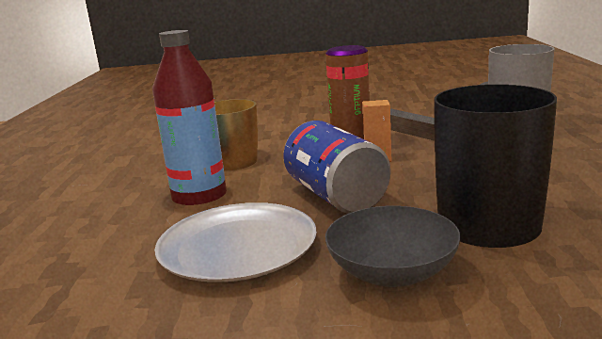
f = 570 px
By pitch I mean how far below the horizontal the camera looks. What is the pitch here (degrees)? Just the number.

21

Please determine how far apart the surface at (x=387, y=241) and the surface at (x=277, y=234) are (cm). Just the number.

10.6

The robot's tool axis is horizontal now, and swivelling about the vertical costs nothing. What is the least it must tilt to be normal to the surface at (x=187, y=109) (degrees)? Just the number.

1

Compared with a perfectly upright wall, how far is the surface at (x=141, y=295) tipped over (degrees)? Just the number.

90

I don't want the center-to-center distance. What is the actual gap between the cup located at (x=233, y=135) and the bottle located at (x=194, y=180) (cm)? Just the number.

3.5

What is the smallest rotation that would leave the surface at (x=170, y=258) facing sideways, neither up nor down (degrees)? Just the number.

70

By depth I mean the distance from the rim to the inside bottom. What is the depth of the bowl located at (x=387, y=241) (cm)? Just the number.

3.1

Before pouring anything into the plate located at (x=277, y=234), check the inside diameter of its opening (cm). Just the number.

14.4

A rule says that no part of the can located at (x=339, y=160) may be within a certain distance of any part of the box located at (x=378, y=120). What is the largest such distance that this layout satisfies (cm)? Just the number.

4.5

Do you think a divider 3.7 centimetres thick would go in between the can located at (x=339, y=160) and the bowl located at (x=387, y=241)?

yes

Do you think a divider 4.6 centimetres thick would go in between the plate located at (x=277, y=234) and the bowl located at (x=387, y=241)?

no

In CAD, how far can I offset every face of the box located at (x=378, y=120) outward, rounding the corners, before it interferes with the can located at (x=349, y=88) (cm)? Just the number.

1.2

